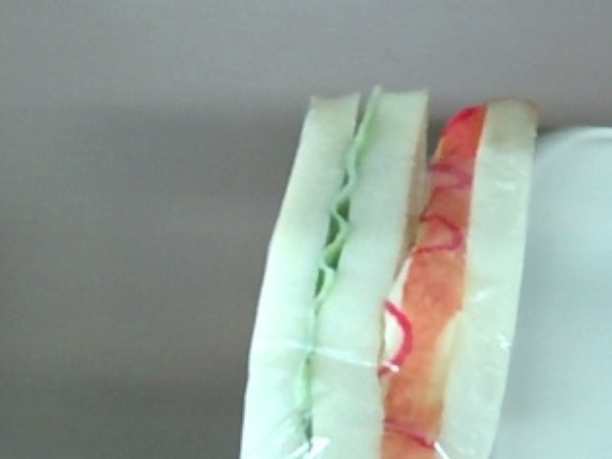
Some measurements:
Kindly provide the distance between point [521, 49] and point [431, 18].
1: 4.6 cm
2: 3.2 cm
2

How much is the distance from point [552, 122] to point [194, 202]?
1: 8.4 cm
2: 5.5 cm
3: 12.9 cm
3

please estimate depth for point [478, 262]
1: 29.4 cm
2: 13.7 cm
2

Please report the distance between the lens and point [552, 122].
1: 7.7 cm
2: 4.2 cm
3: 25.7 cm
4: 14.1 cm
3

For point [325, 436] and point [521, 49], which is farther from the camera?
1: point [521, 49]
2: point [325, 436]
1

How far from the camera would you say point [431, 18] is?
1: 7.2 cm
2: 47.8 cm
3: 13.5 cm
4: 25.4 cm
4

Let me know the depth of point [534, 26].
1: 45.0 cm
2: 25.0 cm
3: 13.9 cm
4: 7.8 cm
2

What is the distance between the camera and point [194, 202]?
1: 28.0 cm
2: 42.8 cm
1

